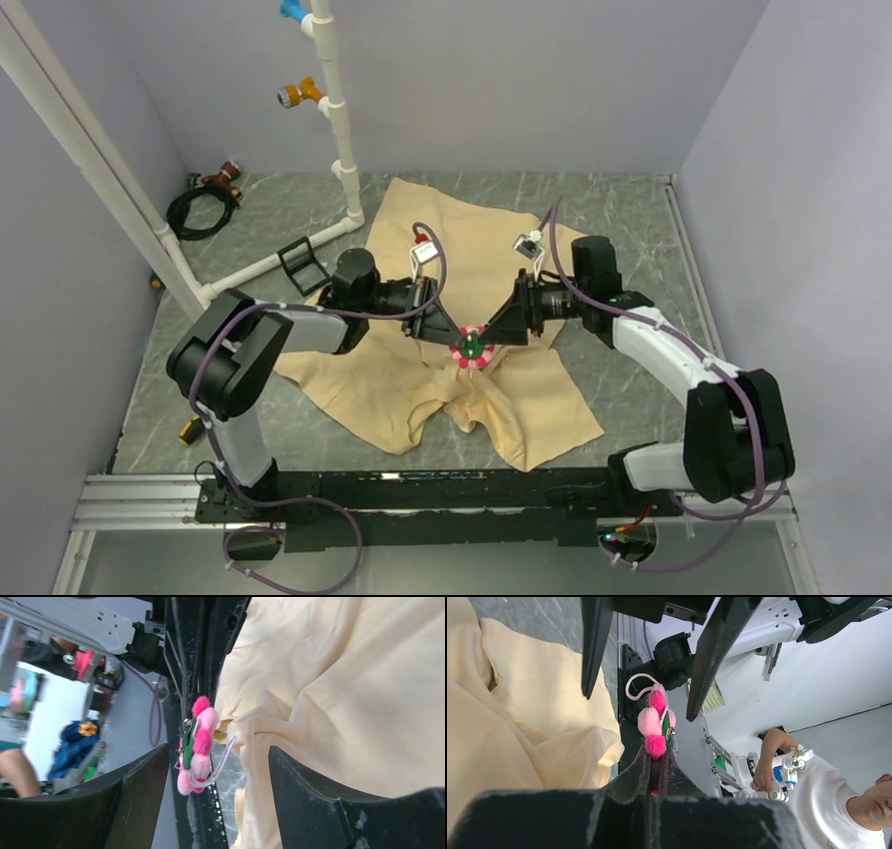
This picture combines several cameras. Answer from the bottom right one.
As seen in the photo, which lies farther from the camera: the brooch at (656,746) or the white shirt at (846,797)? white shirt
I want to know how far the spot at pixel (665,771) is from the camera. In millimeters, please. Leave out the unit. 97
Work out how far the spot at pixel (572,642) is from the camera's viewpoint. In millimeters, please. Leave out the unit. 370
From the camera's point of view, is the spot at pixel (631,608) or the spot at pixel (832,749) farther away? spot at pixel (832,749)
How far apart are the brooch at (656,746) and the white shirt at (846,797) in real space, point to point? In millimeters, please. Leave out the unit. 1139
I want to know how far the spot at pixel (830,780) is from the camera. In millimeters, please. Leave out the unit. 1013
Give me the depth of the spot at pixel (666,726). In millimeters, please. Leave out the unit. 139
